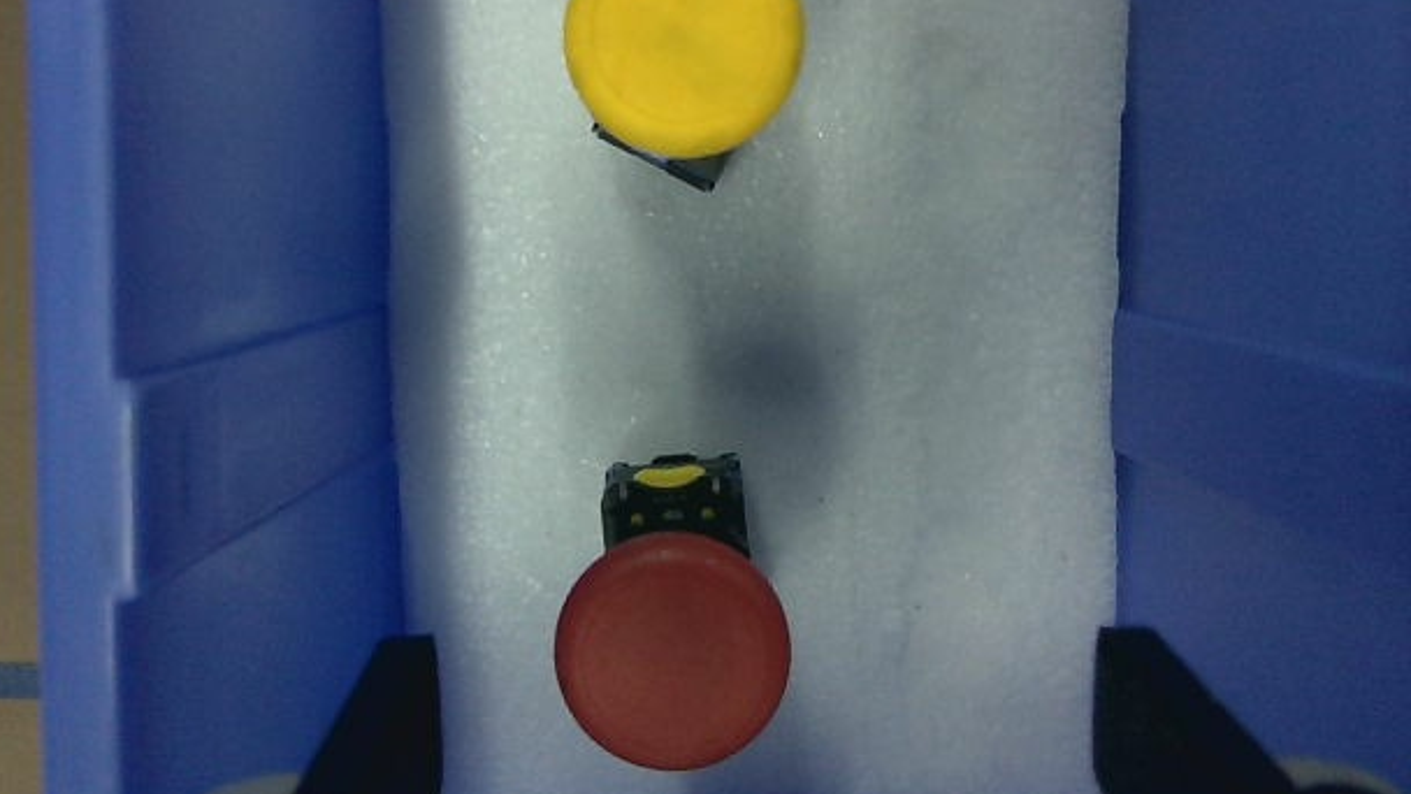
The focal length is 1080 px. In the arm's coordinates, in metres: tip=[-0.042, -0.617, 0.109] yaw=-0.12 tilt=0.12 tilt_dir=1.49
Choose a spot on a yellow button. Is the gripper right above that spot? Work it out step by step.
Yellow button: pixel (685, 29)
Spot straight below the gripper: (753, 632)
Error right in the image ≈ -0.009 m
Error up in the image ≈ 0.097 m
Image right, in the arm's axes = (cos(yaw), sin(yaw)) = (cos(-0.12), sin(-0.12)) = (0.993, -0.120)
Image up, in the arm's axes = (-sin(yaw), cos(yaw)) = (0.120, 0.993)
Move = error right · image right + error up · image up = -0.009 · (0.993, -0.120) + 0.097 · (0.120, 0.993) = (0.003, 0.097) m
New position = tip + move = (-0.042, -0.617) + (0.003, 0.097) = (-0.039, -0.520) m
Distance to move = √(0.003² + 0.097²) = 0.097 m
Lined up (within 0.02 m)? 0.097 ≥ 0.02, so no
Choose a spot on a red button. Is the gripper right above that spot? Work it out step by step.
Red button: pixel (674, 651)
Spot straight below the gripper: (753, 632)
Error right in the image ≈ -0.013 m
Error up in the image ≈ -0.003 m
Image right, in the arm's axes = (cos(yaw), sin(yaw)) = (cos(-0.12), sin(-0.12)) = (0.993, -0.120)
Image up, in the arm's axes = (-sin(yaw), cos(yaw)) = (0.120, 0.993)
Move = error right · image right + error up · image up = -0.013 · (0.993, -0.120) + (-0.003) · (0.120, 0.993) = (-0.013, -0.001) m
New position = tip + move = (-0.042, -0.617) + (-0.013, -0.001) = (-0.055, -0.618) m
Distance to move = √((-0.013)² + (-0.001)²) = 0.013 m
Lined up (within 0.02 m)? 0.013 < 0.02, so yes
